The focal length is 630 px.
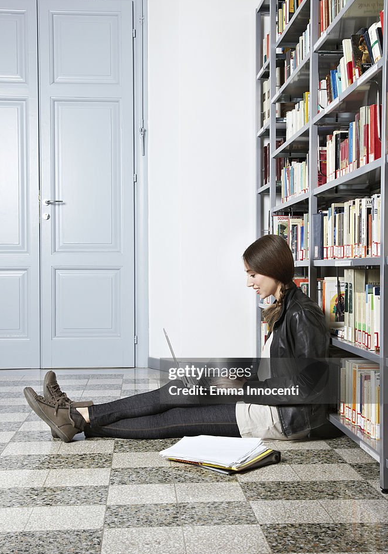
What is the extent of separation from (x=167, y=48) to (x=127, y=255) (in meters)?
1.60

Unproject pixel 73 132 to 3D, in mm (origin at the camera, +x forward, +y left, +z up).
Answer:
(4880, 940, 1128)

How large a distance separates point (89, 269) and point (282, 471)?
2933mm

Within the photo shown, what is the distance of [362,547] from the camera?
1.67m

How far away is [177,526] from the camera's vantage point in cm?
182

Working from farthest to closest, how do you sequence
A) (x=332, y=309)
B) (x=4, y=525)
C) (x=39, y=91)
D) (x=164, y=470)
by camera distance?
(x=39, y=91) → (x=332, y=309) → (x=164, y=470) → (x=4, y=525)

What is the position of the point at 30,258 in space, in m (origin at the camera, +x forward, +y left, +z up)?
(4.88, 1.27, 0.15)

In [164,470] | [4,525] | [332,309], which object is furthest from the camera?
[332,309]

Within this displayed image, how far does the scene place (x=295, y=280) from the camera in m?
3.38

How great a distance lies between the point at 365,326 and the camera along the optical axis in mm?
2436

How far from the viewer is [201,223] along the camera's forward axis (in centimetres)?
446

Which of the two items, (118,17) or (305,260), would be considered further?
(118,17)

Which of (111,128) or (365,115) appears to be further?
(111,128)

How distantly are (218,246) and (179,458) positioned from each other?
2.28m

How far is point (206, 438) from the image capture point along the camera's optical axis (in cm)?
256

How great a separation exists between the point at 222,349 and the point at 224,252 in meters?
0.69

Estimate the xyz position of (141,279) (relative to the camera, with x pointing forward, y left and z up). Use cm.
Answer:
(494, 41, -2)

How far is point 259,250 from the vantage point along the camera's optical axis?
8.73ft

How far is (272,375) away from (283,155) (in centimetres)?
181

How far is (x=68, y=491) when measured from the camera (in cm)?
214

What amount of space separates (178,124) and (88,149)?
2.53ft

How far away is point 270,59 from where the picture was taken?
3.99 meters
